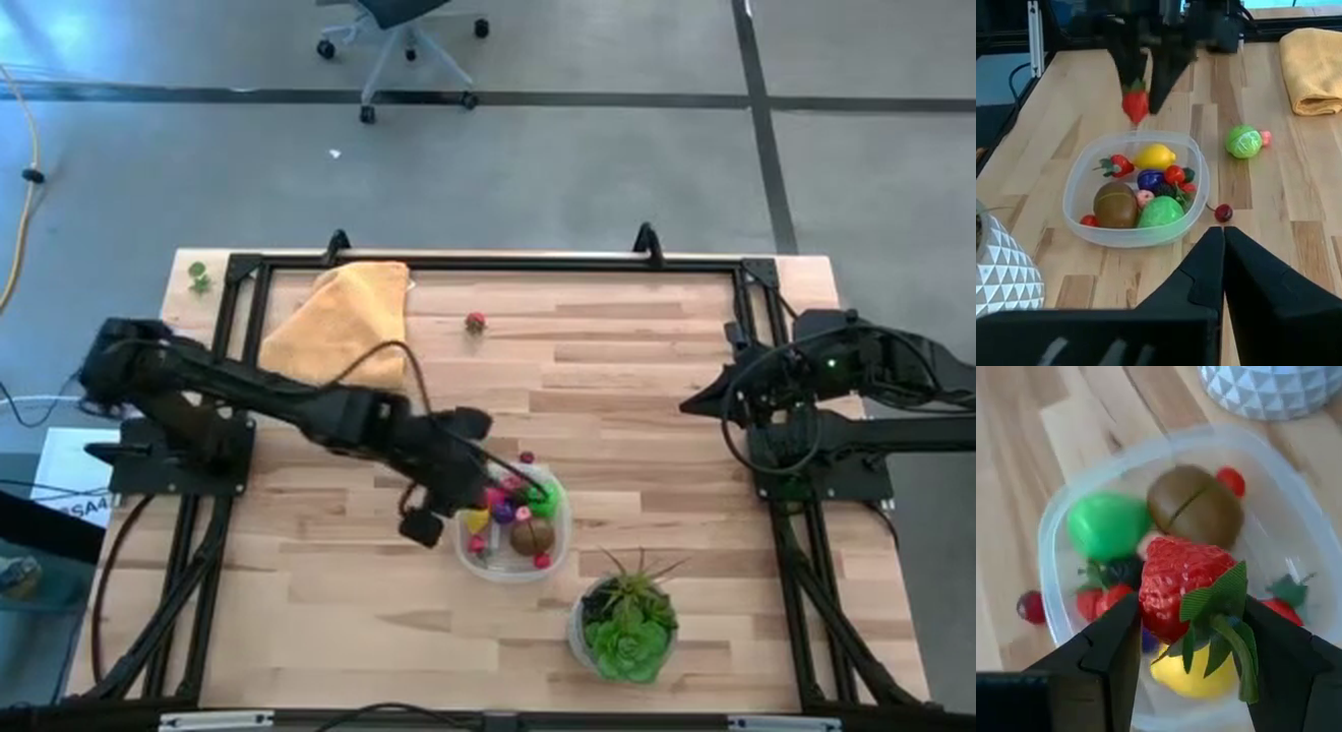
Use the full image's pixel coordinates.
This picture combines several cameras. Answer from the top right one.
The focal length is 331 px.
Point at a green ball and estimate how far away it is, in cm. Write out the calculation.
Position in the image: (1243, 140)
Opposite edges: (1227, 134), (1259, 150)
Size in pixels = sqrt((1259 - 1227)**2 + (150 - 134)**2) = 36 px
Real size ~ 4.9 cm
Distance from the camera = focal length * real size / size in pixels = 331 * 4.9 / 36 = 45.1 cm
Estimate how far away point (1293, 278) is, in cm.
6.9
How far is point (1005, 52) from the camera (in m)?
0.742
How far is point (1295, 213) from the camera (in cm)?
40.7
